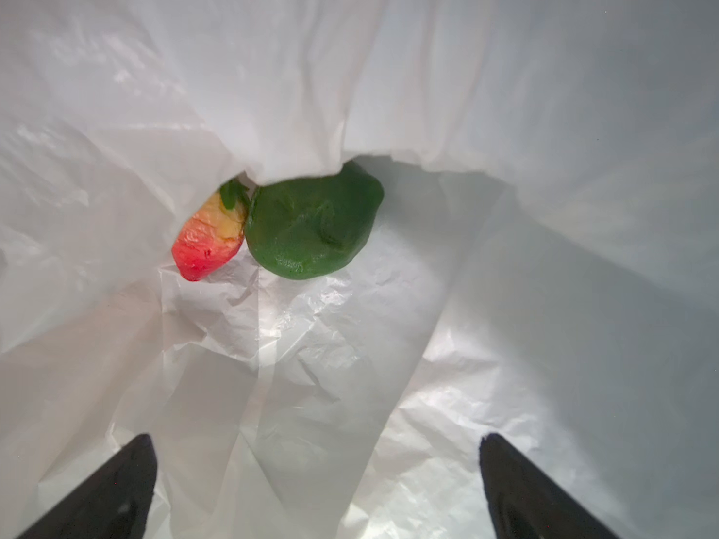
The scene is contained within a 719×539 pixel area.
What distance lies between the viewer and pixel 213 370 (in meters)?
0.243

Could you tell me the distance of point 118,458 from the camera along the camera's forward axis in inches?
2.98

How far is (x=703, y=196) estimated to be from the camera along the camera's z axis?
0.756ft

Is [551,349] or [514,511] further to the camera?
[551,349]

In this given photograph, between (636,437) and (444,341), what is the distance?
14.0 centimetres

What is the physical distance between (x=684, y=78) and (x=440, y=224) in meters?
0.160

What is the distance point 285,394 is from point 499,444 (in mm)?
186

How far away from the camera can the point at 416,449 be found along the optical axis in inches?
9.88

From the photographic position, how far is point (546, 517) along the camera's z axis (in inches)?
2.93

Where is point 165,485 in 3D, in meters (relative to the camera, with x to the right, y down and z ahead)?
(-0.158, 0.163, 0.246)

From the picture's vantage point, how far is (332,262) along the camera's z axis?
8.03 inches

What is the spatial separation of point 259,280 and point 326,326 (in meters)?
0.058

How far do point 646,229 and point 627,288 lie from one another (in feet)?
0.120

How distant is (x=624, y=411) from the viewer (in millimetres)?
247

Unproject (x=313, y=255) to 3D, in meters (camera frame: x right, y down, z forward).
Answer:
(-0.030, -0.008, 0.199)

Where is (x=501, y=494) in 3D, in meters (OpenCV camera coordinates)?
(0.036, 0.055, 0.091)

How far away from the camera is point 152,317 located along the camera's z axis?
23.6cm

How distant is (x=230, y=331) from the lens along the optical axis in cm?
23.9

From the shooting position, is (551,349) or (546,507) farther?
(551,349)

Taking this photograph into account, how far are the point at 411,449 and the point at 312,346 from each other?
103 millimetres
